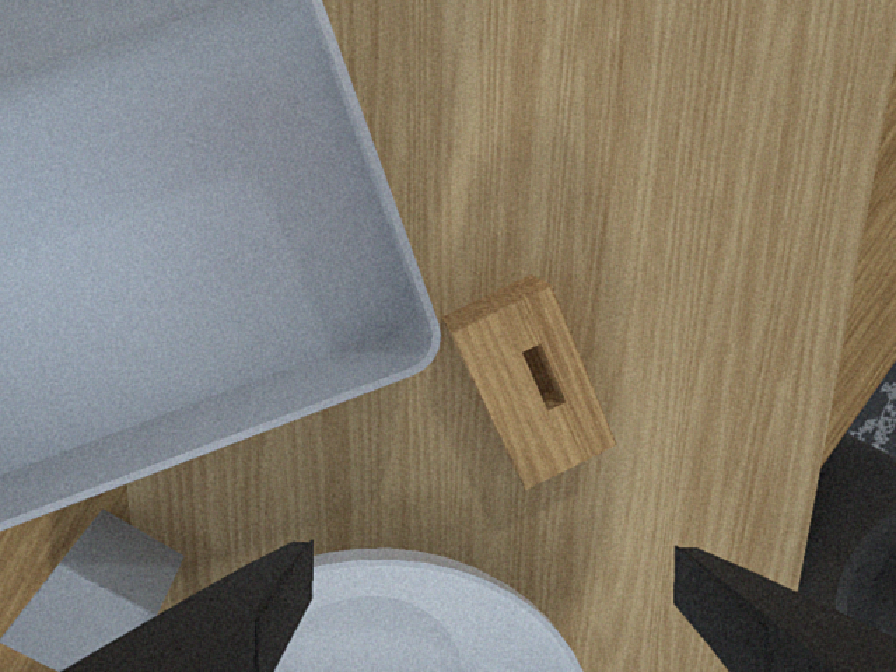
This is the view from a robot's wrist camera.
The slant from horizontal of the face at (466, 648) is 28 deg.
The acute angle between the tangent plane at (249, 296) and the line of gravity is 90 deg.
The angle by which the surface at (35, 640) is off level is 0 deg.
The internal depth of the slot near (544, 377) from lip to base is 0.015 m.
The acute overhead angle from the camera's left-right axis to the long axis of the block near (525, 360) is 65 deg.
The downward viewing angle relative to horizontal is 74 deg.
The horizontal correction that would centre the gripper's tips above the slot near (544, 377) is 0.041 m.
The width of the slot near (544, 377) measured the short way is 0.008 m.
